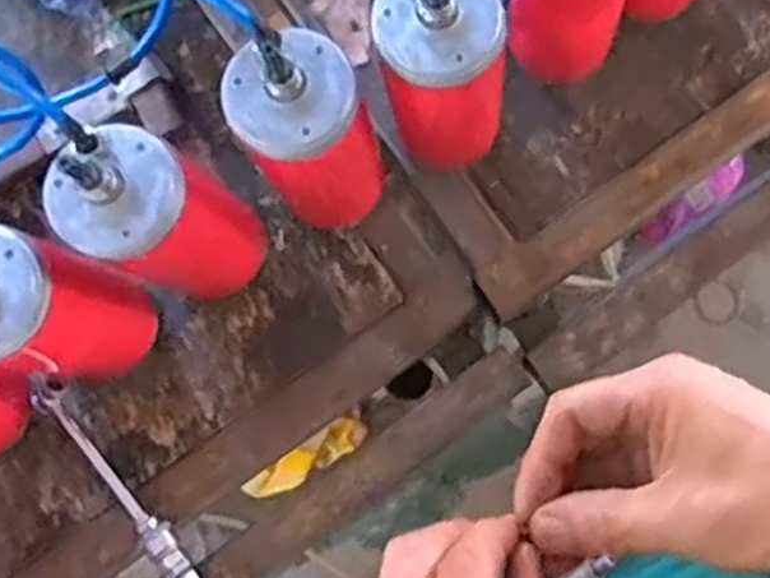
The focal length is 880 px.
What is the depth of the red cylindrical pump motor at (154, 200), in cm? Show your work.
Edges: (52, 159), (263, 264)
Physical size ≈ 14.7 cm
Size in the image = sqrt((263 - 52)^2 + (264 - 159)^2) = 236 px
Depth = focal length * physical size / size in the image = 880 * 14.7 / 236 = 54.8 cm
